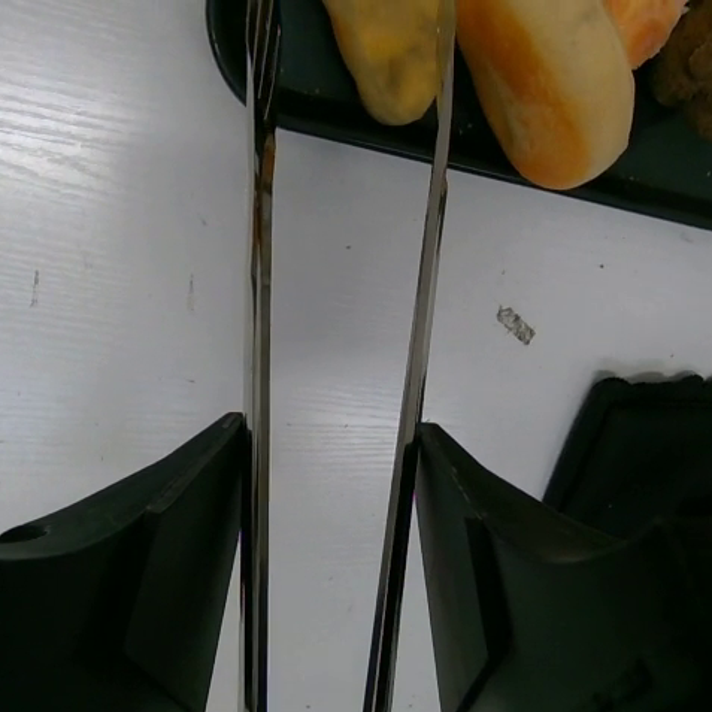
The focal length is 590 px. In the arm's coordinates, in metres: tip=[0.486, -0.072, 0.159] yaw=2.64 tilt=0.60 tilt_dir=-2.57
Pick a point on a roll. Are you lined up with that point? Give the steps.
Roll: pixel (548, 90)
Spot straight below the gripper: (248, 297)
Gap right in the picture: about 0.098 m
Gap up in the picture: about 0.086 m
Picture right, in the arm's axes = (cos(yaw), sin(yaw)) = (cos(2.64), sin(2.64)) = (-0.877, 0.481)
Picture up, in the arm's axes = (-sin(yaw), cos(yaw)) = (-0.481, -0.877)
Move = gap right * picture right + gap up * picture up = 0.098 * (-0.877, 0.481) + 0.086 * (-0.481, -0.877) = (-0.127, -0.028) m
Goal = tip + move = (0.486, -0.072) + (-0.127, -0.028) = (0.359, -0.100) m
Length of the move = sqrt((-0.127)^2 + (-0.028)^2) = 0.130 m
Lined up (within 0.02 m)? 0.130 >= 0.02, so no
